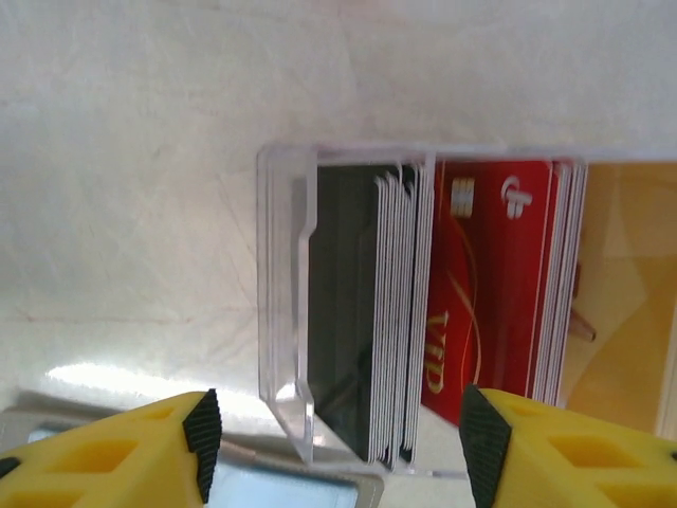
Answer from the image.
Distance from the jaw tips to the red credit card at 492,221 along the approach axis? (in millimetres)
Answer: 42 millimetres
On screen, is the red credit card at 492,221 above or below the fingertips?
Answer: above
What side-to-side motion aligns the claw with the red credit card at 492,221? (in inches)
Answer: 1.7 inches to the right
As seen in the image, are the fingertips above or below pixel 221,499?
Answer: above
